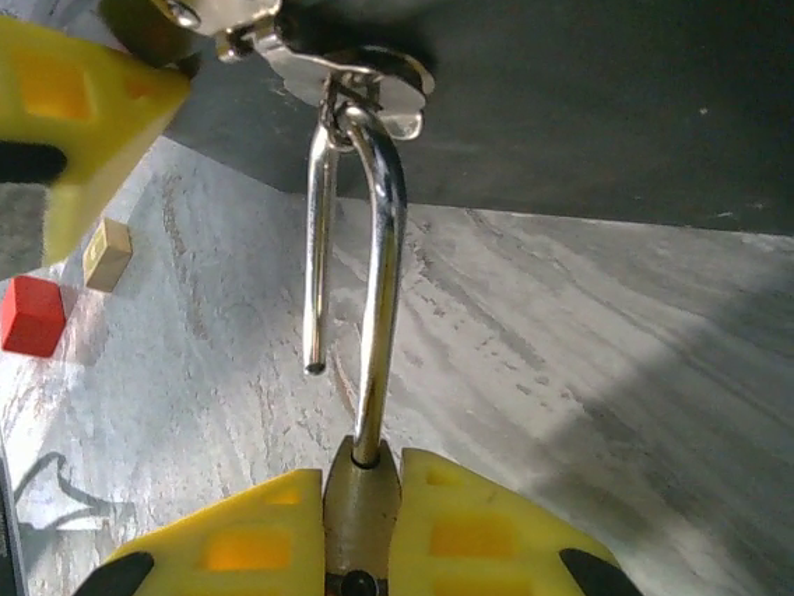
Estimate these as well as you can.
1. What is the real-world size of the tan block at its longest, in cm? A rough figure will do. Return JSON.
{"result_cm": 4}
